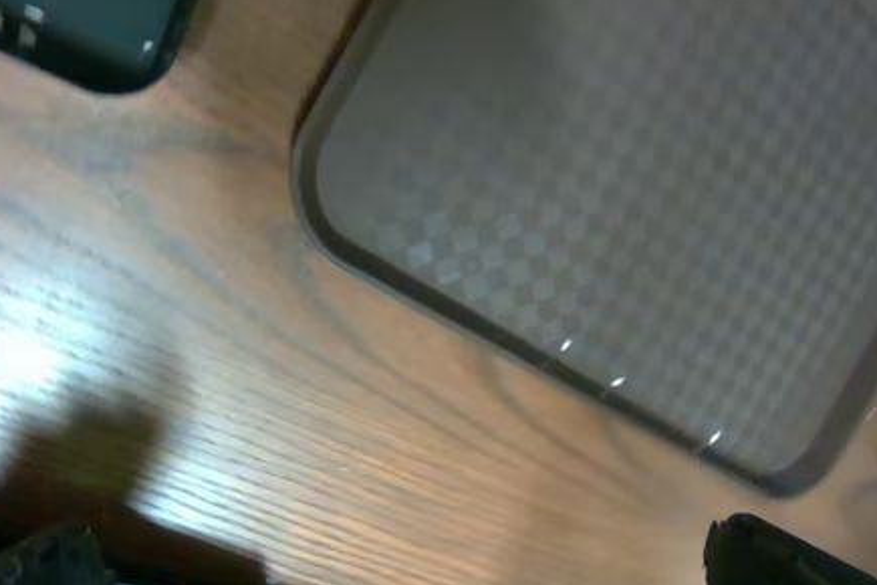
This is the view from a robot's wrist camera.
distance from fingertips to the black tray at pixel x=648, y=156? It measures 12.5 in.
